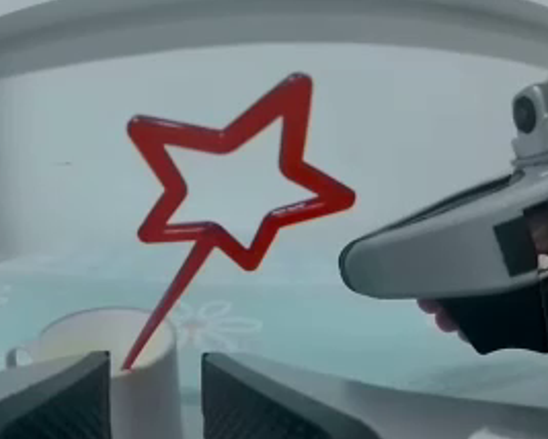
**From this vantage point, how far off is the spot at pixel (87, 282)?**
~46.9 centimeters

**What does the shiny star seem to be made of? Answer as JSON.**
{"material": "plastic"}

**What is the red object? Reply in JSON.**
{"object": "star-shaped outline on a stick"}

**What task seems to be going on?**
Handling a star-topped stick at a cup

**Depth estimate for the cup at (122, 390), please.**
~12.1 centimeters

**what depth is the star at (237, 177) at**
~93.8 centimeters

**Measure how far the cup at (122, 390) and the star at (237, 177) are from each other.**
~84.5 centimeters

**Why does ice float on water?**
Ice floats because it is less dense than liquid water.

